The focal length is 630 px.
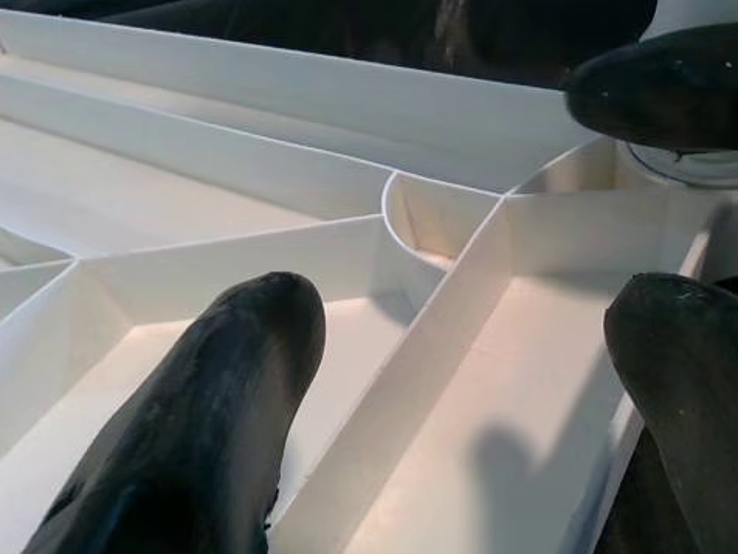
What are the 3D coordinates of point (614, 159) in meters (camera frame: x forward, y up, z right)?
(0.166, 0.032, 0.067)

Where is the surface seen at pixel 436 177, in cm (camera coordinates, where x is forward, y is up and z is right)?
(21.5, 3.4, 2.3)

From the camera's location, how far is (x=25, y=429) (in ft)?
0.591

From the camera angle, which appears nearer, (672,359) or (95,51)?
(672,359)

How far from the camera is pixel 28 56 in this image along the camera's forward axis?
0.331 m

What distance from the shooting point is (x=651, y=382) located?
89 mm

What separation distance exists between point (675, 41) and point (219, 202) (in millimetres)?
154

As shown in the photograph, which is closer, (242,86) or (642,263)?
(642,263)

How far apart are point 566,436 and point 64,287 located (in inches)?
5.46

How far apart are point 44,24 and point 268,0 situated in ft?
0.359

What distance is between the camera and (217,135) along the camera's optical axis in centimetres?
21.4

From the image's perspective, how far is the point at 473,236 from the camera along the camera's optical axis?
157 millimetres

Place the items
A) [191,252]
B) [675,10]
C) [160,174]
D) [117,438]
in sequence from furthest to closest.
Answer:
[160,174] > [191,252] > [675,10] > [117,438]

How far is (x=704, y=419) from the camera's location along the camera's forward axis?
7.3 centimetres

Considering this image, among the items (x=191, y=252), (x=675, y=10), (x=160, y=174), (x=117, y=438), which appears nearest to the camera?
(x=117, y=438)

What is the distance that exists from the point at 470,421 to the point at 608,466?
0.039m

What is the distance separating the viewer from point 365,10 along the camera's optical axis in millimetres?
306

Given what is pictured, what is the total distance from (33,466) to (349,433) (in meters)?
0.096

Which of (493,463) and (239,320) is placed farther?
(493,463)

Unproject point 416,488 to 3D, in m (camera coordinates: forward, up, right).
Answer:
(0.142, -0.047, 0.011)

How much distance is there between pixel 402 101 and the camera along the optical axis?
0.213 meters

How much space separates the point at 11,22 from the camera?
32.2 cm

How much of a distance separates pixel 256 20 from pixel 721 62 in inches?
10.24
